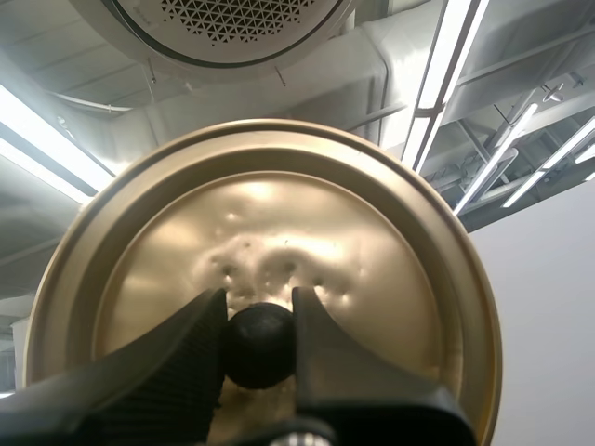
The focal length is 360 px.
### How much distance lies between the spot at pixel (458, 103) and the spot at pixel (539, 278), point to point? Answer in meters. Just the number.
2.546

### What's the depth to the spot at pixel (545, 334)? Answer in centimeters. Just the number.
46.7

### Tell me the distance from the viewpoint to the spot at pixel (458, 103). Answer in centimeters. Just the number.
269.9

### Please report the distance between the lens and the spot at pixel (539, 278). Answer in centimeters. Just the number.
49.7

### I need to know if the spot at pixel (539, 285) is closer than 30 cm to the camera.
no

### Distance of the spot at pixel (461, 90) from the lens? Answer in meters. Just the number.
2.563

